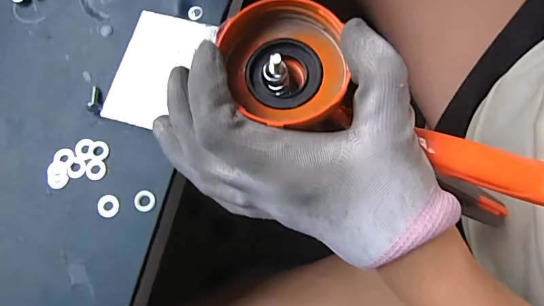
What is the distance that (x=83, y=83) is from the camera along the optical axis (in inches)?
9.55

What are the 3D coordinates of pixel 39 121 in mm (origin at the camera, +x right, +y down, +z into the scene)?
(-144, -20, 238)

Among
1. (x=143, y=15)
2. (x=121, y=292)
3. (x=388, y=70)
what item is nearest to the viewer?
(x=388, y=70)

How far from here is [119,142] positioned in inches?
9.29

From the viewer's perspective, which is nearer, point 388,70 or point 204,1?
point 388,70

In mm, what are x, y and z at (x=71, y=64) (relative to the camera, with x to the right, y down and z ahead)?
(-129, -57, 247)

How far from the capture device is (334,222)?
0.593ft

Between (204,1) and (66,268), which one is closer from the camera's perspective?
(66,268)

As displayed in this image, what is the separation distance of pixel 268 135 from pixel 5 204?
17.1 cm

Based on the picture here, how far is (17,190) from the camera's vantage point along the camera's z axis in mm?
230

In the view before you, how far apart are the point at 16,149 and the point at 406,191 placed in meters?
0.22

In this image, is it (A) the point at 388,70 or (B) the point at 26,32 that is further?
(B) the point at 26,32

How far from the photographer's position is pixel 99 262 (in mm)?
220

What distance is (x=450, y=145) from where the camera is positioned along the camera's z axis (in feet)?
0.66

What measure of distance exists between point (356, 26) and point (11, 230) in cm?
22.0

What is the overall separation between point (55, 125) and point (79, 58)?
46 mm

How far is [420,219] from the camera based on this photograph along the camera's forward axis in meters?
0.17

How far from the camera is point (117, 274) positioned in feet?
0.72

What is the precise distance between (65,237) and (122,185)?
1.69 inches

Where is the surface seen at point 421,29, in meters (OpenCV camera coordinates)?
(0.145, -0.120, 0.384)

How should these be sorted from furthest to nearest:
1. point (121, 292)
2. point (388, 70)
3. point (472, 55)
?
point (472, 55)
point (121, 292)
point (388, 70)

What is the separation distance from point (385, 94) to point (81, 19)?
0.674 feet

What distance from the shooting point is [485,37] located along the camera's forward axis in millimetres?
357
